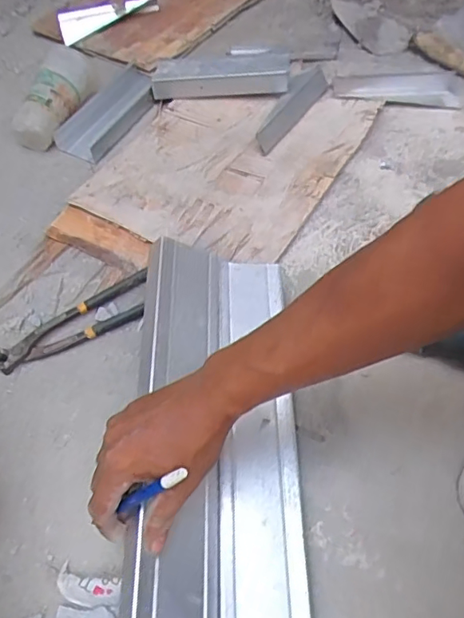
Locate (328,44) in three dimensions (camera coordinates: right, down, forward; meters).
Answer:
(0.162, -0.445, 0.881)

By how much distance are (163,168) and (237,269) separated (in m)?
0.243

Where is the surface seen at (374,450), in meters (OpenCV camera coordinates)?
(0.144, 0.143, 0.537)

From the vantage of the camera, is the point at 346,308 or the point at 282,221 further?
the point at 282,221

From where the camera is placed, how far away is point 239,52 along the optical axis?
89.3cm

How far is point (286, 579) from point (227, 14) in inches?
37.36

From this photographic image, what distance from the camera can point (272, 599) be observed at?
444 millimetres

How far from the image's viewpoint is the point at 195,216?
70.7 centimetres

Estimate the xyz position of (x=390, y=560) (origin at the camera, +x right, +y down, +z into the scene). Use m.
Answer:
(0.144, 0.227, 0.483)

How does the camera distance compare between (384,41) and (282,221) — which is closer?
(282,221)

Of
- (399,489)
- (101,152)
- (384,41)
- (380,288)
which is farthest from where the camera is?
(384,41)

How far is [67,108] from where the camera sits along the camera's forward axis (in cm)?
82.8

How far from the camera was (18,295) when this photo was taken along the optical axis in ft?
2.237

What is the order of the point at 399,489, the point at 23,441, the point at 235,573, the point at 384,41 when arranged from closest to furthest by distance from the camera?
the point at 235,573 < the point at 399,489 < the point at 23,441 < the point at 384,41

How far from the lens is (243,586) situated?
448 millimetres

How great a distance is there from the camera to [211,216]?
71.3 cm

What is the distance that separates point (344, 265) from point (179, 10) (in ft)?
2.816

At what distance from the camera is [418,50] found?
88.4cm

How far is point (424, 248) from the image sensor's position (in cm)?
30.9

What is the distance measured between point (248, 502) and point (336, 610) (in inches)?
4.58

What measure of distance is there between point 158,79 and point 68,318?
0.441m

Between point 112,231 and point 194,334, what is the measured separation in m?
0.243
